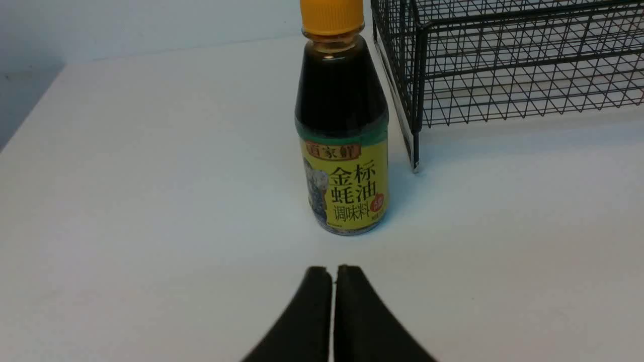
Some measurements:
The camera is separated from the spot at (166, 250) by 296 millimetres.
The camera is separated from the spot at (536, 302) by 97 millimetres.
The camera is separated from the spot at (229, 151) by 374 millimetres.
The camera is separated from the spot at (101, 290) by 275 millimetres.
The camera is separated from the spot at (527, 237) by 281 millimetres.
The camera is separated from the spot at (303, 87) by 242 millimetres.
